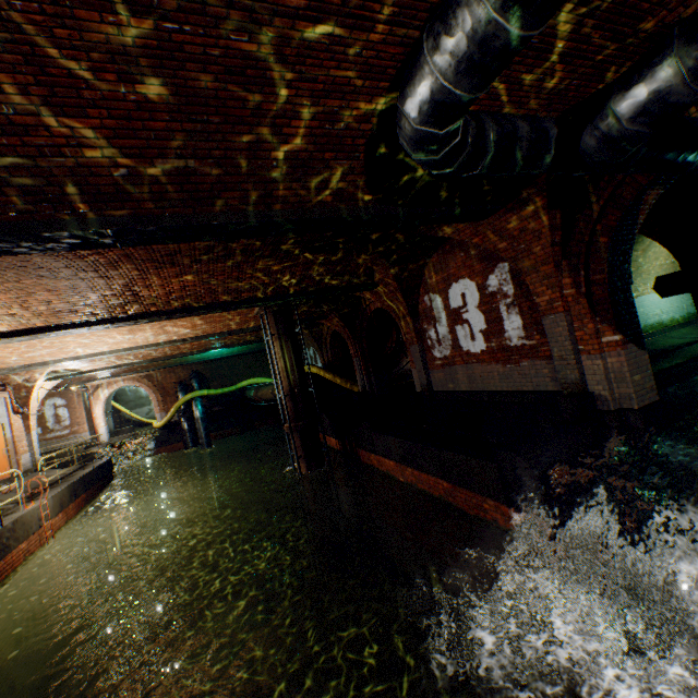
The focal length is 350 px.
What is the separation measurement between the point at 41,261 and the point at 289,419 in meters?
7.95

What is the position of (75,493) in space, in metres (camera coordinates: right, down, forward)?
(-10.51, 5.56, 13.43)

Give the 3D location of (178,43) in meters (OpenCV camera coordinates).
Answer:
(-1.23, -2.21, 2.52)

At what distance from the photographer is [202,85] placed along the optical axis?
290 cm

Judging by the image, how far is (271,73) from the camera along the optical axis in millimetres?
2943

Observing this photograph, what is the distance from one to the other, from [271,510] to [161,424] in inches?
405

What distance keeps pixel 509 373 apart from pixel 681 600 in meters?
4.82

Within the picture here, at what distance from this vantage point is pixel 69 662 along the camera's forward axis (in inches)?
398

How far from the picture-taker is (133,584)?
14.4m

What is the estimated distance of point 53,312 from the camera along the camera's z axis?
23.9ft

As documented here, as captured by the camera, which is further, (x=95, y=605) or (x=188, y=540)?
(x=188, y=540)

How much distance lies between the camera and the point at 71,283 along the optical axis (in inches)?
253

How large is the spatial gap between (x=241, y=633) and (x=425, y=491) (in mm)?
8038

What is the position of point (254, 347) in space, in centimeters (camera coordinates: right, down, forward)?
(-640, -11, 2369)

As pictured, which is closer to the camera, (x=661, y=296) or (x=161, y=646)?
(x=661, y=296)

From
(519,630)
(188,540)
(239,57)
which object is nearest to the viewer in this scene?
(239,57)

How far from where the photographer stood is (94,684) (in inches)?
373

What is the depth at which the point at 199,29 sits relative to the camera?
2467 mm

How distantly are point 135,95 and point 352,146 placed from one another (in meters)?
2.16

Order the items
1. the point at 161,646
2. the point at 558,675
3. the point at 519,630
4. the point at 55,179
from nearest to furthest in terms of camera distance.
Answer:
the point at 55,179 → the point at 558,675 → the point at 519,630 → the point at 161,646

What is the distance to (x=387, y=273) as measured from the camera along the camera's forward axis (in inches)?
391

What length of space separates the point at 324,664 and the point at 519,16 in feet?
40.2

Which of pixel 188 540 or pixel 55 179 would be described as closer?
pixel 55 179
